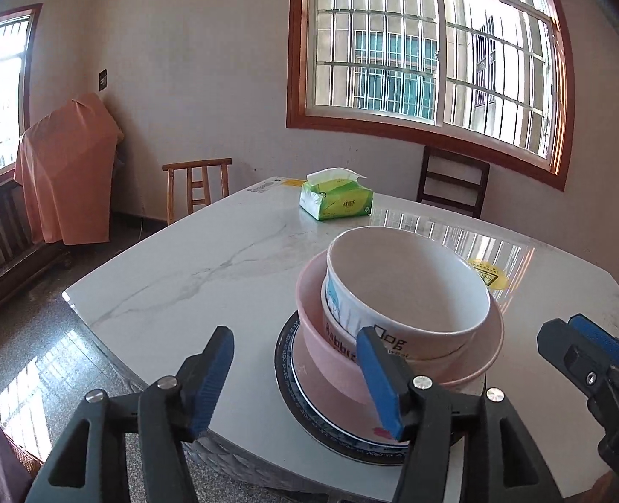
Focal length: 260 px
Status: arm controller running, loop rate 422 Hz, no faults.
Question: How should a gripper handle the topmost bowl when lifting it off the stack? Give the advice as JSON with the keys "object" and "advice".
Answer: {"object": "topmost bowl", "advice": "Grip the rim gently but securely and lift straight up slowly, so it does not chip or drag the bowl beneath it."}

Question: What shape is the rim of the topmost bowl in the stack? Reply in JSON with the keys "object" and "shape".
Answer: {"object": "topmost bowl rim", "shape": "round"}

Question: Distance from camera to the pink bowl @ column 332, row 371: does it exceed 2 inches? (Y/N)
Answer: Y.

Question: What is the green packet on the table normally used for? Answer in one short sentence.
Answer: It holds tissues for wiping hands, faces or small spills.

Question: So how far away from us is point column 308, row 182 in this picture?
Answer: Around 21.5 inches.

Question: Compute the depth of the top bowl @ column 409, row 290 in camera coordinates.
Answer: Around 7.6 inches.

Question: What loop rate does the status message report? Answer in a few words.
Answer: 422 Hz

